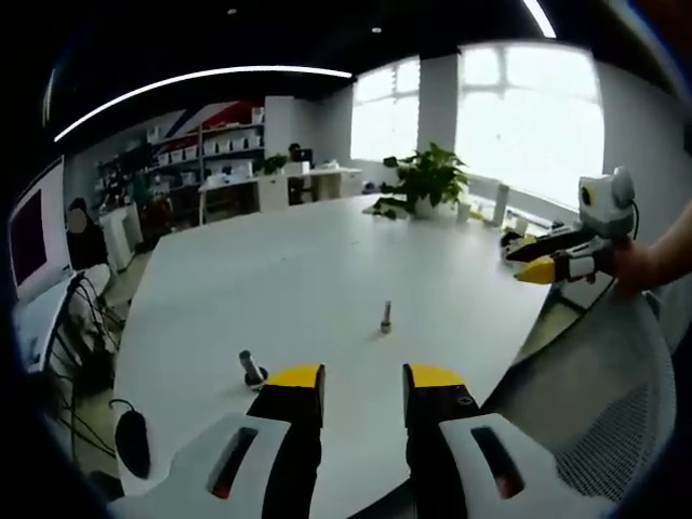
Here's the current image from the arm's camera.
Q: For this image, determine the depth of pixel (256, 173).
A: Around 295.1 centimeters.
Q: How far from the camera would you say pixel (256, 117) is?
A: Around 383.2 centimeters.
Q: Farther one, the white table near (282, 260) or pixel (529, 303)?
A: The white table near (282, 260).
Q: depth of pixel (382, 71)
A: Around 277.8 centimeters.
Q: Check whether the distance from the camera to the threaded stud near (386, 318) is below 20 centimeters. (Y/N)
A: N.
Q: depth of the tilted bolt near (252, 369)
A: Around 25.6 centimeters.
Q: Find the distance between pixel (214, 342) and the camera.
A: Around 33.7 centimeters.
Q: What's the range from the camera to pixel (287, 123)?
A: Around 430.6 centimeters.
